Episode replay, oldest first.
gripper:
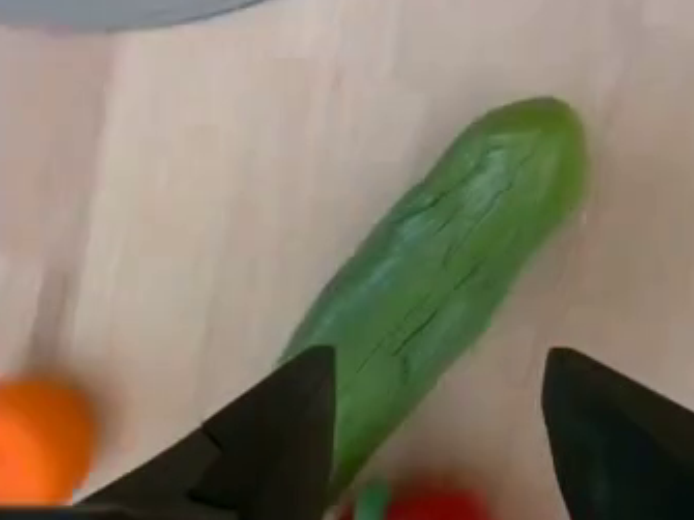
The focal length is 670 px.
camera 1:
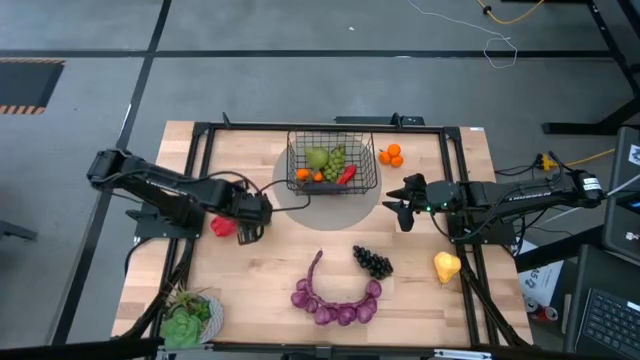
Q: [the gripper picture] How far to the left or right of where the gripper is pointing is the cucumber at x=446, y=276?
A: right: 5mm
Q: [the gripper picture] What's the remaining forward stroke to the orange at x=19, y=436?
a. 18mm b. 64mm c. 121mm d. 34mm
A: b
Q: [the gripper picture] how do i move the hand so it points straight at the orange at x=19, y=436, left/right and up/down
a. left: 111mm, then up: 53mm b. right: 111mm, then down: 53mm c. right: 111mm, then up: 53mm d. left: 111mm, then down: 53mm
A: d
